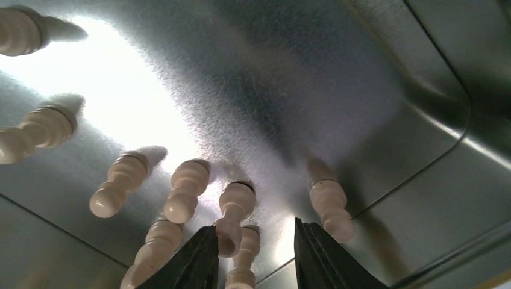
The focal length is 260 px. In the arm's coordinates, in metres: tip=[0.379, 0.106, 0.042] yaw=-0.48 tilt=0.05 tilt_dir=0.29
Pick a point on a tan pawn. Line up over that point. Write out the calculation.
Tan pawn: pixel (126, 174)
Spot straight below the gripper: (260, 192)
Error right in the image ~ -0.056 m
Error up in the image ~ 0.017 m
Image right, in the arm's axes = (cos(yaw), sin(yaw)) = (cos(-0.48), sin(-0.48)) = (0.887, -0.462)
Image up, in the arm's axes = (-sin(yaw), cos(yaw)) = (0.462, 0.887)
Move = error right * image right + error up * image up = -0.056 * (0.887, -0.462) + 0.017 * (0.462, 0.887) = (-0.042, 0.041) m
Target = tip + move = (0.379, 0.106) + (-0.042, 0.041) = (0.337, 0.147) m
Length of the move = sqrt((-0.042)**2 + 0.041**2) = 0.059 m
Lined up before moving (within 0.02 m)? 0.059 >= 0.02, so no
